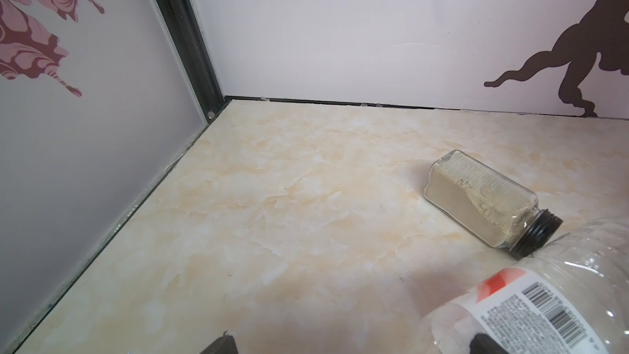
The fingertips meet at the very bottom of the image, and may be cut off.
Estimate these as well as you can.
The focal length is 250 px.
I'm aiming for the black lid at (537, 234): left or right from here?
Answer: For the black lid at (537, 234), it's right.
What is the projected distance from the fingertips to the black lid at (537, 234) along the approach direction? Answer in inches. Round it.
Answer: 4 in.
